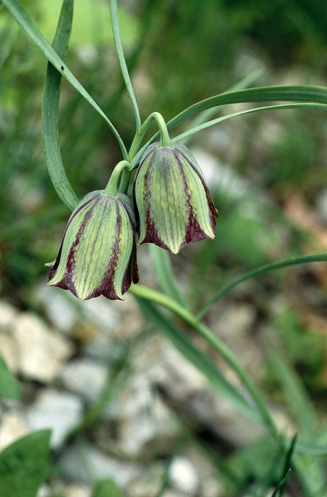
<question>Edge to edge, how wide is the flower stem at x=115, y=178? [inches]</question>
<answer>0.1 in</answer>
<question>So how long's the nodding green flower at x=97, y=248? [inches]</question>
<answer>1.2 in</answer>
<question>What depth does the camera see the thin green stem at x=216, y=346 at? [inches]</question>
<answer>9.3 in</answer>
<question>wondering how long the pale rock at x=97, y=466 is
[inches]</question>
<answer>1.5 in</answer>
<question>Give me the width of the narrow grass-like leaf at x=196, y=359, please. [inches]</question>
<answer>0.2 in</answer>
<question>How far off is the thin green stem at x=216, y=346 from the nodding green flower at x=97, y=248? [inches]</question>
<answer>2.6 in</answer>
